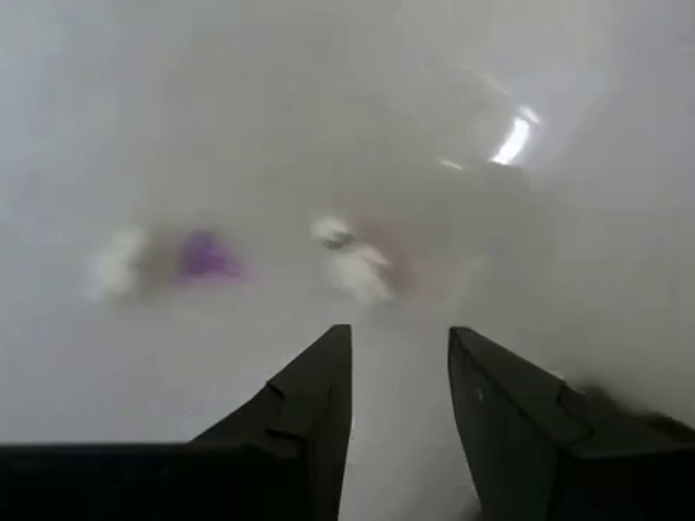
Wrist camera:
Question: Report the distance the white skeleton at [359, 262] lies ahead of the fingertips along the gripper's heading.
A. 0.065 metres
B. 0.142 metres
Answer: A.

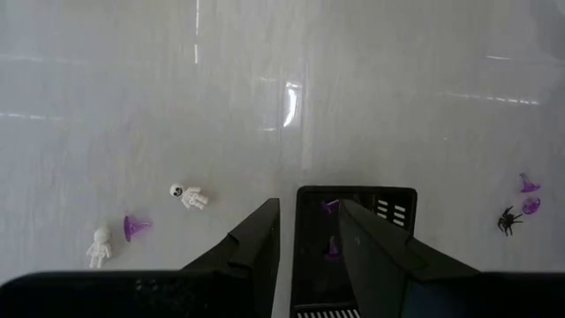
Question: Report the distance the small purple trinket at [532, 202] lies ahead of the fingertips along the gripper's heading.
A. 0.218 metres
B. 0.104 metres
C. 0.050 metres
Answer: A.

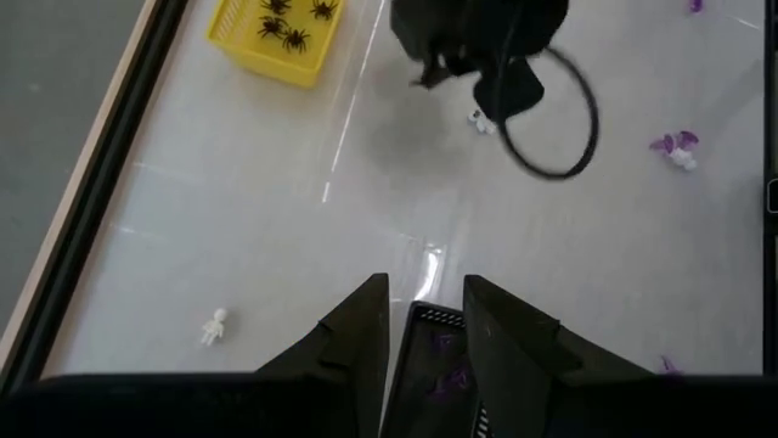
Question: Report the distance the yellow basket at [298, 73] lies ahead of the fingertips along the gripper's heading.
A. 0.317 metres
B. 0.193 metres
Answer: A.

